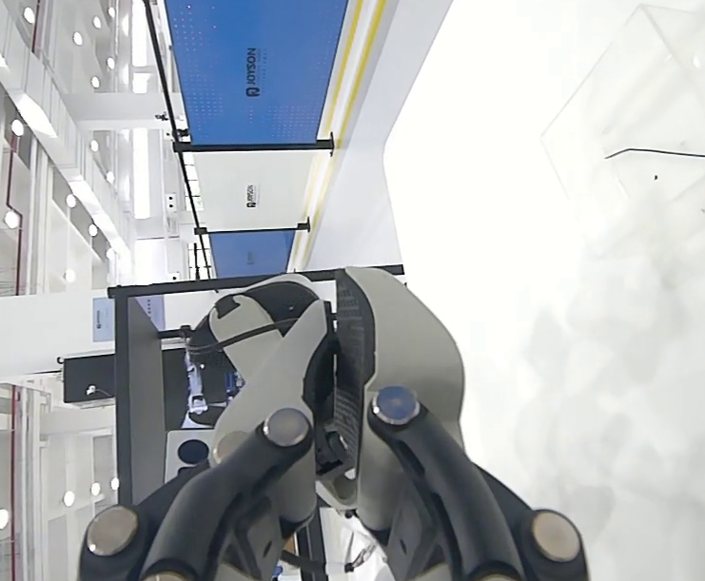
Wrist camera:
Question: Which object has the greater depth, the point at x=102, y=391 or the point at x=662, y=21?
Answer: The point at x=102, y=391.

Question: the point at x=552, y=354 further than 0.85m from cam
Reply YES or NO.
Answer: NO.

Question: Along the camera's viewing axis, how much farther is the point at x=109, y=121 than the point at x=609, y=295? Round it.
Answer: 4.2m.

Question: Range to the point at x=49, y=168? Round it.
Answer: 4.2m.

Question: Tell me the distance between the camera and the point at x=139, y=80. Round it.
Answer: 4.9m.

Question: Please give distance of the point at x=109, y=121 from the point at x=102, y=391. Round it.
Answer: 3.2m.

